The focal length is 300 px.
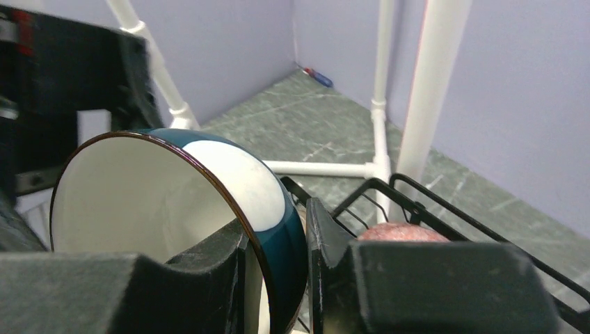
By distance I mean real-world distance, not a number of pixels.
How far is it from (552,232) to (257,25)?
750mm

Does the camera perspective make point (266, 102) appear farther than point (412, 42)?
Yes

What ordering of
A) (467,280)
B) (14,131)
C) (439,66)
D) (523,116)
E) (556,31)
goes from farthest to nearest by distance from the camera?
(523,116), (556,31), (439,66), (14,131), (467,280)

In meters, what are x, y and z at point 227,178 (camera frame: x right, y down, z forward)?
(-0.024, 0.004, 0.101)

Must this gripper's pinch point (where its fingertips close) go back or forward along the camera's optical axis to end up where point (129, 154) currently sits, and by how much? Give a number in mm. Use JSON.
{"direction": "back", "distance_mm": 18}

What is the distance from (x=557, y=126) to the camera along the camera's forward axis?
17.38 inches

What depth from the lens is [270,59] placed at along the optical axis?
837mm

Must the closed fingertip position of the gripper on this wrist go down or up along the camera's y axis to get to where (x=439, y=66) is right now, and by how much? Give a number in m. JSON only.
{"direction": "up", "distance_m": 0.084}

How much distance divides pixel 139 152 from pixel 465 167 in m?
0.623

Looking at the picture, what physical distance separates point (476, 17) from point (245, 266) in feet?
1.718

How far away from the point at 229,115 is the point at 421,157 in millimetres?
612

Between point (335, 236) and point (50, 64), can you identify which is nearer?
point (335, 236)

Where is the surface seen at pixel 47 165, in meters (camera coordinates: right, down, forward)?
(-0.149, 0.000, 0.176)

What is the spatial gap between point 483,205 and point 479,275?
23.83 inches

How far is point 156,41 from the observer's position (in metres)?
0.620

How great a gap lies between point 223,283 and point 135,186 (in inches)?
4.08

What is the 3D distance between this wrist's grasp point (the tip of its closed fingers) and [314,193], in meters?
0.455

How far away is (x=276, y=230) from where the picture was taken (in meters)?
0.103

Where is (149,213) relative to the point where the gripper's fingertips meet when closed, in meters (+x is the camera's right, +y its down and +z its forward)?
(-0.075, 0.007, 0.011)

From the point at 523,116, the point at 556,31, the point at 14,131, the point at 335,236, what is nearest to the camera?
the point at 335,236

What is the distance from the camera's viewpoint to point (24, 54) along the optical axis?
0.487ft

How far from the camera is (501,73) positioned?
46.5 centimetres

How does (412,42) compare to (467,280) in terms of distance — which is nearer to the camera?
(467,280)

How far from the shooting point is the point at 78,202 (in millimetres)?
137

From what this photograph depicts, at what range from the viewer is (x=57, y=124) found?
0.579 feet

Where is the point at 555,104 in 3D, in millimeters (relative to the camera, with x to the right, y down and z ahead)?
(367, -87, 429)

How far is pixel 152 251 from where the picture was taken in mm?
168
